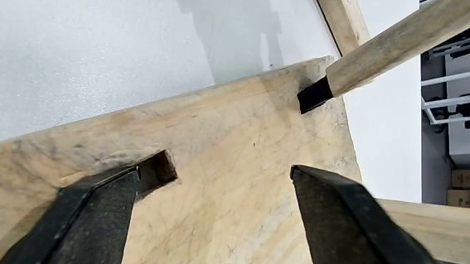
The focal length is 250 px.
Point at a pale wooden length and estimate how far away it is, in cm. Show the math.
Location: (453, 13)
Edges: (400, 20), (420, 53)
Size in pixels = sqrt((420 - 400)**2 + (53 - 20)**2) = 39 px
True size ~ 2.0 cm
Depth = focal length * true size / size in pixels = 250 * 2.0 / 39 = 12.8 cm
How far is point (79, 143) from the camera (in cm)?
8.7
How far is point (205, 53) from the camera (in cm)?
14.2
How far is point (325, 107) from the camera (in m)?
0.196
